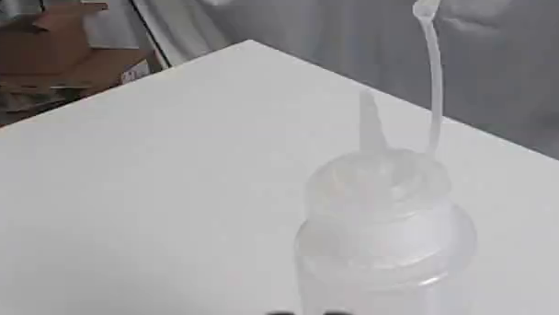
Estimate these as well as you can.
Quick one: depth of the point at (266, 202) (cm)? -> 63.8 cm.
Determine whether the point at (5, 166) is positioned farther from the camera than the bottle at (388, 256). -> Yes.
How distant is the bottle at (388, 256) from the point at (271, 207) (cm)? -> 34.5 cm.
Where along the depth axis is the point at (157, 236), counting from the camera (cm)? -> 60.6 cm.
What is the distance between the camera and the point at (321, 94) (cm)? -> 82.6 cm.
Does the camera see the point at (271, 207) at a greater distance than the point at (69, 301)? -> Yes.
